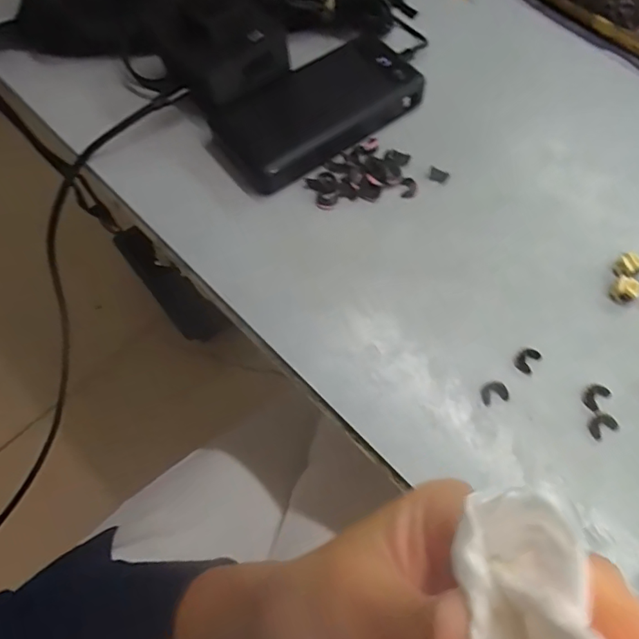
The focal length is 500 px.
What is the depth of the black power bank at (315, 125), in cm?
38.2
